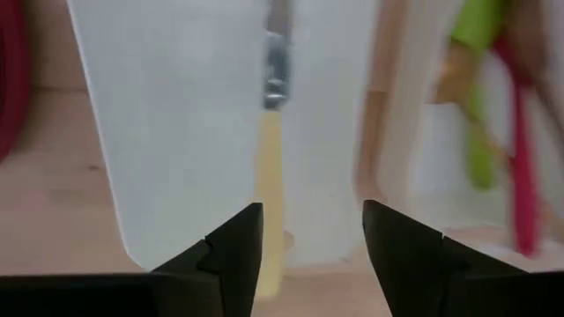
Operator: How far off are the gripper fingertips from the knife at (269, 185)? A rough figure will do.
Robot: The knife at (269, 185) is 5in away.
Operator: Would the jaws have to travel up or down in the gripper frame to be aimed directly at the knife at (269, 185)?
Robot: You'd move down.
